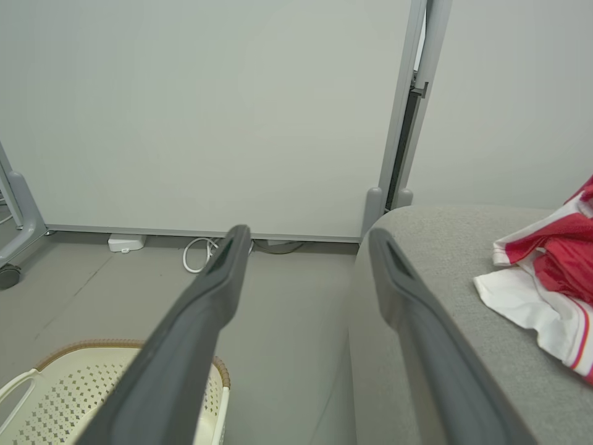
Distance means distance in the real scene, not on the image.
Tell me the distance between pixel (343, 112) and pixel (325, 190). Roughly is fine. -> Roughly 20 cm in a straight line.
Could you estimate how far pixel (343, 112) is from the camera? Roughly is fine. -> 67 cm, roughly.
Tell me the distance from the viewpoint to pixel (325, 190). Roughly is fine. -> It's roughly 78 cm from the lens.
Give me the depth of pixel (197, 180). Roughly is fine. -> Roughly 78 cm.
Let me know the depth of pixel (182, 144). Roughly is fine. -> That's 73 cm.
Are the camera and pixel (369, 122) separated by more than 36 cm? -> Yes.
